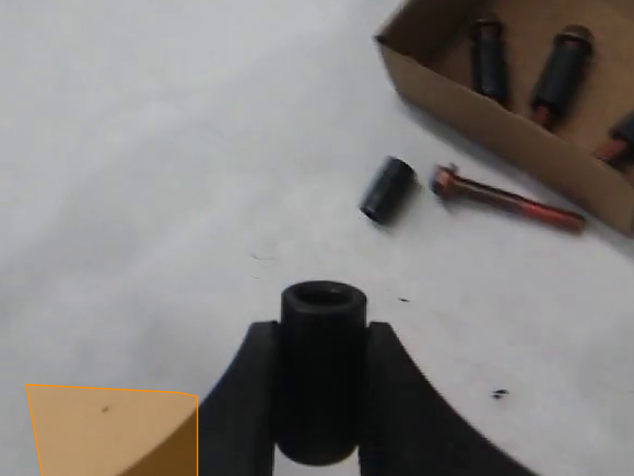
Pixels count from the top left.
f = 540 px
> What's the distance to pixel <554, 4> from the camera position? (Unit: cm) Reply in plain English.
The camera is separated from pixel <554, 4> by 31 cm.
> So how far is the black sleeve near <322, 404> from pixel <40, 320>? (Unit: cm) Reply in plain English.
The segment joining the black sleeve near <322, 404> and pixel <40, 320> has a length of 31 cm.
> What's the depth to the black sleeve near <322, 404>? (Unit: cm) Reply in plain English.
The black sleeve near <322, 404> sits 11 cm from the camera.
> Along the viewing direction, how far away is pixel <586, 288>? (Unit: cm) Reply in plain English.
The depth at pixel <586, 288> is 24 cm.
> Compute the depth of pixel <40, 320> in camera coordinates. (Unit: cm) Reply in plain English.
From where the picture was taken, pixel <40, 320> is about 36 cm away.
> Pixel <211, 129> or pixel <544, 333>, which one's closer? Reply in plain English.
Comparing pixel <544, 333> with pixel <211, 129>, the nearer to the camera is pixel <544, 333>.
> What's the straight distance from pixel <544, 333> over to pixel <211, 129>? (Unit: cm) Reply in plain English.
Measured in 3D, the distance from pixel <544, 333> to pixel <211, 129> is 25 cm.
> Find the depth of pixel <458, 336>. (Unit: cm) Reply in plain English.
By my estimate, pixel <458, 336> is 26 cm from the camera.
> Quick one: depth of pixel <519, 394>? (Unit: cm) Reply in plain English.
From where the picture was taken, pixel <519, 394> is about 24 cm away.
